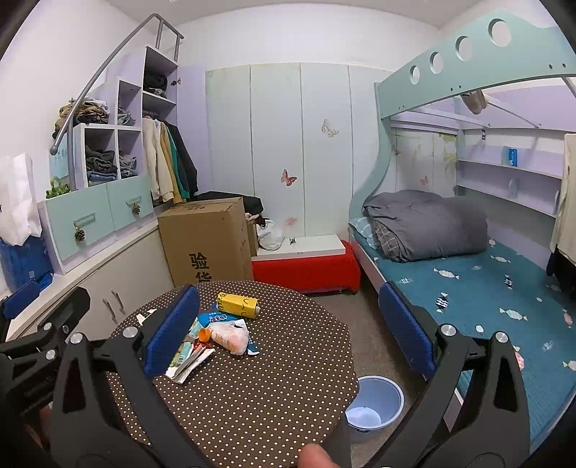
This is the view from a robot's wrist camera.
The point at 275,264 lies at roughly 154.6 cm from the camera.
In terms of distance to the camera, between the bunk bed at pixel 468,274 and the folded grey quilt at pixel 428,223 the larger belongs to the folded grey quilt.
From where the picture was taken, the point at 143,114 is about 117.6 cm away.
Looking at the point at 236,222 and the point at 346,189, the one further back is the point at 346,189.
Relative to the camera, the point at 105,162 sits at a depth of 77.4 cm.
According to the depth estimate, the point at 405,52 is 141.3 cm from the camera.
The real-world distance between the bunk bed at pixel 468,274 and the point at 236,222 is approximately 138.4 cm.
